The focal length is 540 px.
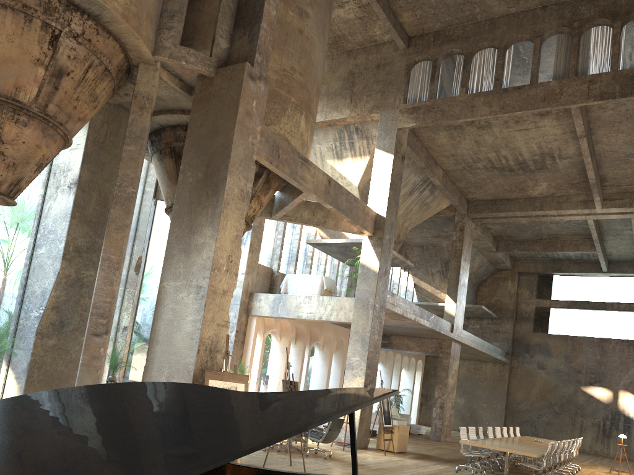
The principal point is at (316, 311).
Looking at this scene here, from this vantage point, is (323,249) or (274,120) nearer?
(274,120)

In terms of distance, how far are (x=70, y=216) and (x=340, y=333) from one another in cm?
1304

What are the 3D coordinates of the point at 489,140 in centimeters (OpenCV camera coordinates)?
(513, -509, 1619)

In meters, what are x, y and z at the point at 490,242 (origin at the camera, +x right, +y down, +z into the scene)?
(7.90, -3.15, 24.83)

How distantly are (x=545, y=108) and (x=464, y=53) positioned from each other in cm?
289

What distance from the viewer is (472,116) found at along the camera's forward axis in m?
14.0

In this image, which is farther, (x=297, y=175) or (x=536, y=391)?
(x=536, y=391)

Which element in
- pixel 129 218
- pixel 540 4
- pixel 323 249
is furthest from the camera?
pixel 323 249

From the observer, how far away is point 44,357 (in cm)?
1016

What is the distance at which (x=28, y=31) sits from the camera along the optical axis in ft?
24.6

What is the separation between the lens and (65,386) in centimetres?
1057

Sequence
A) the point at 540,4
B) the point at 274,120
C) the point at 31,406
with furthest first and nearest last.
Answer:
the point at 540,4 > the point at 274,120 > the point at 31,406

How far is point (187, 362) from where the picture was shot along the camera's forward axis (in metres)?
8.21

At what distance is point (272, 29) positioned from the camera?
923 cm

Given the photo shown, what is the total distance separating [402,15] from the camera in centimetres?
1460

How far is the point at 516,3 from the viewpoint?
13.6 meters

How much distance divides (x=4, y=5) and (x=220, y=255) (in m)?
4.36

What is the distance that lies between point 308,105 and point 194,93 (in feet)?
11.3

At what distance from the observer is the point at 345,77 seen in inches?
644

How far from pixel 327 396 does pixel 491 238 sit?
24810 mm

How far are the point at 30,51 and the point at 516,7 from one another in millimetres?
11617

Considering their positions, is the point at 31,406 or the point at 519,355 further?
the point at 519,355

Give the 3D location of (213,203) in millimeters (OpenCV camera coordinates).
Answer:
(-1628, -1695, 8542)
